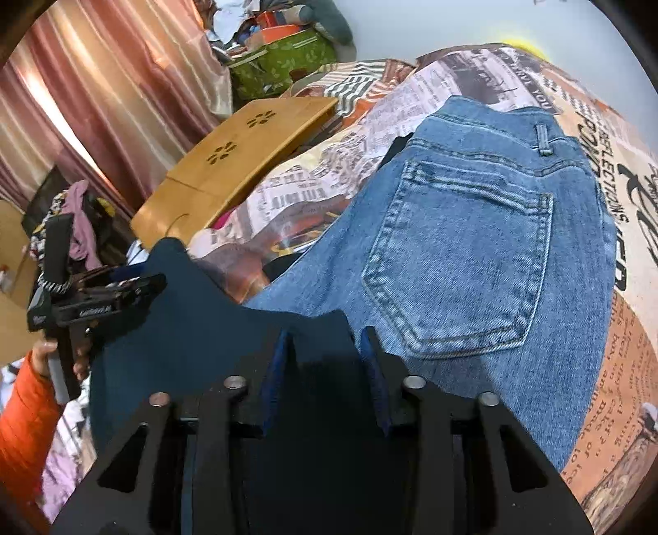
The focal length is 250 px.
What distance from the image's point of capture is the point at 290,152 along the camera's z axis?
0.450 m

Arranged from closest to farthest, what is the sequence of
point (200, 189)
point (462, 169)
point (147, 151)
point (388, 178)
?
1. point (462, 169)
2. point (388, 178)
3. point (200, 189)
4. point (147, 151)

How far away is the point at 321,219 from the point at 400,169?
0.108m

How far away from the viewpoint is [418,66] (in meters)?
0.388

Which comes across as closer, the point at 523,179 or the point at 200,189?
the point at 523,179

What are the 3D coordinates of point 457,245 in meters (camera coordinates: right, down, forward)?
(0.078, -0.016, 0.131)

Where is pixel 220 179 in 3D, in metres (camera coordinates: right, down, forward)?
(-0.191, -0.175, 0.432)

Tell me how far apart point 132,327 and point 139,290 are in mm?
37

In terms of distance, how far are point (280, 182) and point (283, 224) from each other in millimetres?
56

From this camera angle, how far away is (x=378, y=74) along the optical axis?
1.823ft

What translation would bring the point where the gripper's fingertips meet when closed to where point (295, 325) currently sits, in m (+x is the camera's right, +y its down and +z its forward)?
(-0.017, -0.005, 0.019)

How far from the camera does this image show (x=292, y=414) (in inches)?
4.27

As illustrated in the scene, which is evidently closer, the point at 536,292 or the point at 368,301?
the point at 536,292

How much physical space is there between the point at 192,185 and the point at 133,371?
0.419 metres

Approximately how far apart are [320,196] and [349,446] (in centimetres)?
25.0

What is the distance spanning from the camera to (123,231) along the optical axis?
123.3cm

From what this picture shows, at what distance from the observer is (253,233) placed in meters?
0.265

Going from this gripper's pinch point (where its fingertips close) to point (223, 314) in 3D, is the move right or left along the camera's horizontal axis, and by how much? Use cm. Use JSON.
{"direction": "left", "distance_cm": 7.2}

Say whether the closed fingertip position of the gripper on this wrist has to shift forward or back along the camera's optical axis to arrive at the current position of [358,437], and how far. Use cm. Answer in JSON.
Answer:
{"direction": "back", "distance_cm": 3.2}

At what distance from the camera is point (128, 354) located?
0.166m

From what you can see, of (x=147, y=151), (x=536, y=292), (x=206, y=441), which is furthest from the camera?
(x=147, y=151)

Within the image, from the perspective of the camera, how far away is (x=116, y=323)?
0.188m

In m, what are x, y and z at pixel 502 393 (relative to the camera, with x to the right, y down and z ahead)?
(0.080, 0.053, 0.082)

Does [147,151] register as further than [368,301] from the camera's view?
Yes

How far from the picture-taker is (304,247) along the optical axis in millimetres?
258

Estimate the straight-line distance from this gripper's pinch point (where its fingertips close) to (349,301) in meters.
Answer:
0.034

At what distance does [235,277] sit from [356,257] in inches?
5.10
